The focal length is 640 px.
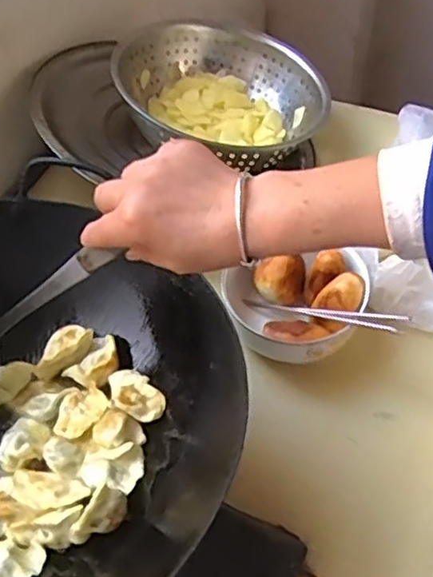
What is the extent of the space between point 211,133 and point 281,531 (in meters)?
0.585

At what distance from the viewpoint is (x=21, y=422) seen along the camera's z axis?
24.90 inches

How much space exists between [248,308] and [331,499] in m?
0.258

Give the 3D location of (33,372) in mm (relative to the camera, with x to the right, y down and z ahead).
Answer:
(-181, 83, 642)

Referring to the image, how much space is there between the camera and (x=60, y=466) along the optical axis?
23.18 inches

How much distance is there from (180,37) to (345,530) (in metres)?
0.759

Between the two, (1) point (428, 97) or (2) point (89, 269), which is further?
(1) point (428, 97)

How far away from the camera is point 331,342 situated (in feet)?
2.393

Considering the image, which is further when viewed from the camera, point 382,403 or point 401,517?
point 382,403

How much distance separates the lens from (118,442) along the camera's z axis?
1.946ft

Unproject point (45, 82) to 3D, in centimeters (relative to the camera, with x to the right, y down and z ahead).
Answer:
(-22.9, -27.7, 86.4)

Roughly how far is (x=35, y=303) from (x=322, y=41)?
4.382 ft

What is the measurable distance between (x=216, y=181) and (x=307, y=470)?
15.44 inches

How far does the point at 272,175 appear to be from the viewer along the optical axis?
43.6 centimetres

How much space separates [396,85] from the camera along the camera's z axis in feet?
6.032

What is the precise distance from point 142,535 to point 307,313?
0.325 m

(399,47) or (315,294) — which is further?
(399,47)

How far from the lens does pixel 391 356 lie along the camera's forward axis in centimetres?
77.8

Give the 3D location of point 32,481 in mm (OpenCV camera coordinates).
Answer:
(-165, 173, 584)

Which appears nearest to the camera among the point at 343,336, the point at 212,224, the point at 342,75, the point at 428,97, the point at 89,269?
the point at 212,224

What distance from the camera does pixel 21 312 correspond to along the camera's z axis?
558 millimetres

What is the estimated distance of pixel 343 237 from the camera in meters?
0.401

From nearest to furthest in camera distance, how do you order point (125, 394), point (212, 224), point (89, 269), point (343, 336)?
point (212, 224), point (89, 269), point (125, 394), point (343, 336)
